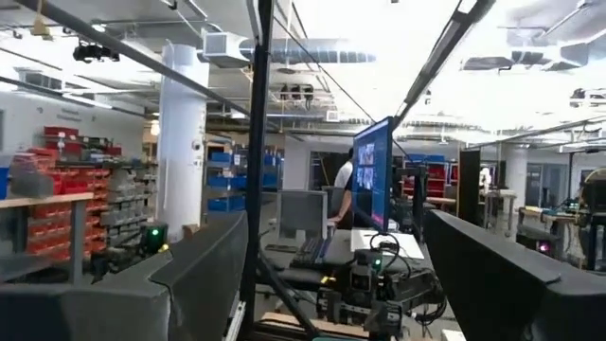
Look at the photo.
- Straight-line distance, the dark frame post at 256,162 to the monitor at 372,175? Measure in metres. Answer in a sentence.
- The Euclidean distance from the dark frame post at 256,162 to the monitor at 372,175 measures 0.58 meters.
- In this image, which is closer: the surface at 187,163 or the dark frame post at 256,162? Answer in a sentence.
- When the surface at 187,163 and the dark frame post at 256,162 are compared by distance to the camera, the closer is the dark frame post at 256,162.
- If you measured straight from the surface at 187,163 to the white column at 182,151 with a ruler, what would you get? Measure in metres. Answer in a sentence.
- The white column at 182,151 lies at a distance from the surface at 187,163 of about 0.15 meters.
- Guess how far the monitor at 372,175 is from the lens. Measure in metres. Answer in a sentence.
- From where the picture was taken, the monitor at 372,175 is about 1.22 meters away.
